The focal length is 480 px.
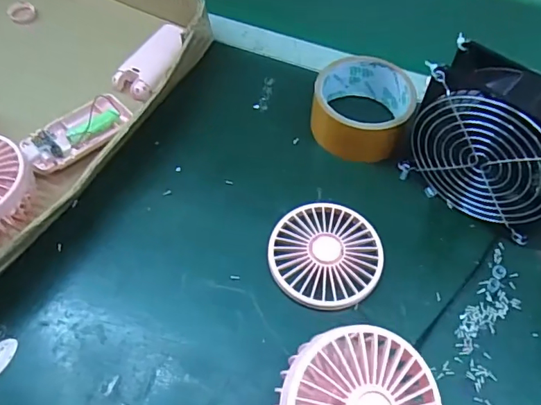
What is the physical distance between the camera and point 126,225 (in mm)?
397

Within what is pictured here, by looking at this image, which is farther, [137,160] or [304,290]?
[137,160]

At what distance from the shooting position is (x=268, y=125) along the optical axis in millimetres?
456

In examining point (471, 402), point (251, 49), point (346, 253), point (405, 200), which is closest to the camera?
point (471, 402)

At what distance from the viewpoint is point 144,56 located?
47.6 centimetres

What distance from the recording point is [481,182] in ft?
1.206

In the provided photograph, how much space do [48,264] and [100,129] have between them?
0.129 meters

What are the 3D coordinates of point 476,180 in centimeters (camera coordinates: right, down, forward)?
(15.9, -1.7, 36.9)

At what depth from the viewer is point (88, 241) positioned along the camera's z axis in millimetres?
389

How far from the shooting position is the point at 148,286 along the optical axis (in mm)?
369

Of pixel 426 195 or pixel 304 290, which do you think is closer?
pixel 304 290

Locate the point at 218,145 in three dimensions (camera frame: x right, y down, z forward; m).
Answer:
(-0.048, -0.052, 0.442)

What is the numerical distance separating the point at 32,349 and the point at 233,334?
0.143m

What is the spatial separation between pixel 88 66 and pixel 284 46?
24.4 cm

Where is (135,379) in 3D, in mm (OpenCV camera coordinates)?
(-93, 122, 330)

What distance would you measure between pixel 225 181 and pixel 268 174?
0.038 meters

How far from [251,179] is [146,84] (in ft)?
0.471

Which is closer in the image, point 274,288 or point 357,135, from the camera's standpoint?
point 274,288

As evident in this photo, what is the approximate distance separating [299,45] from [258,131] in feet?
0.399

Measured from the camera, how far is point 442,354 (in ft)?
1.126

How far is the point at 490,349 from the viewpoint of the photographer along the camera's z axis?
0.344 meters

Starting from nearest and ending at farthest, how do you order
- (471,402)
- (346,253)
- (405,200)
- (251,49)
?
(471,402)
(346,253)
(405,200)
(251,49)

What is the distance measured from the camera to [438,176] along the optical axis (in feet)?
1.297
